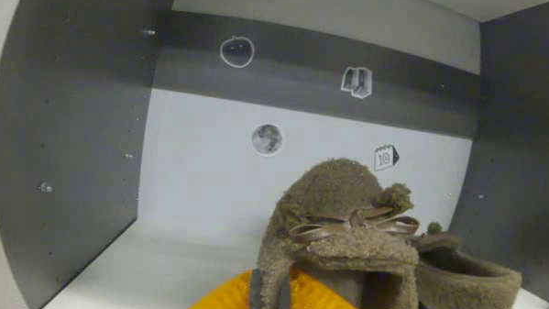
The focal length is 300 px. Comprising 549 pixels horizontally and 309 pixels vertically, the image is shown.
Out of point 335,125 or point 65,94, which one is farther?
point 335,125

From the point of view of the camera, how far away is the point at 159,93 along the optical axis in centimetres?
36.0

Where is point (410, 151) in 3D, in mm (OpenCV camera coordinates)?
(204, 0, 408)

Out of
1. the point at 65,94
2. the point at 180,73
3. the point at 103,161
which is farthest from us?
the point at 180,73

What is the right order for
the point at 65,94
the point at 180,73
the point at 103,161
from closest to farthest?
the point at 65,94, the point at 103,161, the point at 180,73

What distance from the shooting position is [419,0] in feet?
1.192

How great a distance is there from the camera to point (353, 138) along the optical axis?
1.291ft

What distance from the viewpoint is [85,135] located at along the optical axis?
218 mm

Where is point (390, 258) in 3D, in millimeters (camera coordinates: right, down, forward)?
(55, 56, 123)

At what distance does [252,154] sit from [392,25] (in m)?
0.297

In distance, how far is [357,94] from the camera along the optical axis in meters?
0.383

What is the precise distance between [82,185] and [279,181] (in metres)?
0.244

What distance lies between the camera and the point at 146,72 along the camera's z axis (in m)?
0.326

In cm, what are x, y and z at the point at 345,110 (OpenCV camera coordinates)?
(9.8, -6.6, 38.6)

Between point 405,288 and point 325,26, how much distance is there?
1.197 ft

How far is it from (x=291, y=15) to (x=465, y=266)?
394mm

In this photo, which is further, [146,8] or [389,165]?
[389,165]

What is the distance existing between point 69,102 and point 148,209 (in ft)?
0.828

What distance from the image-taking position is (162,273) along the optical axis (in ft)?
0.908

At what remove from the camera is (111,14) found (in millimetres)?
199

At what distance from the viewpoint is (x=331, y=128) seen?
1.273 feet

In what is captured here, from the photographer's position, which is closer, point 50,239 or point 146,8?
point 50,239

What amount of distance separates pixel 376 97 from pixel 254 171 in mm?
204
